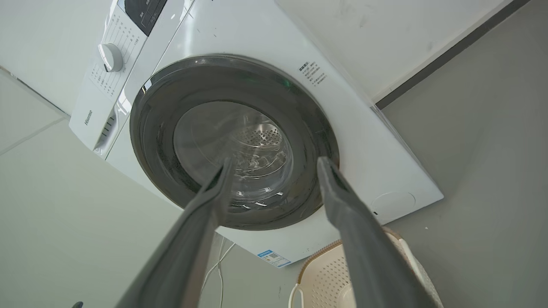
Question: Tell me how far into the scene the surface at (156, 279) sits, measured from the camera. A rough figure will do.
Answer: about 6 centimeters

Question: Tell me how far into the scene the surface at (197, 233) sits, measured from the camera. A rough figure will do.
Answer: about 8 centimeters

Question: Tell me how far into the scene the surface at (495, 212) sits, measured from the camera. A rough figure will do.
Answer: about 45 centimeters

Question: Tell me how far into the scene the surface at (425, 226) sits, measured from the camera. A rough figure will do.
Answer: about 55 centimeters

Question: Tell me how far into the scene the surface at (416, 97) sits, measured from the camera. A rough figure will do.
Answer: about 88 centimeters

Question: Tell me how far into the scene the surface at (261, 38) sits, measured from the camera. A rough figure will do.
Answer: about 37 centimeters

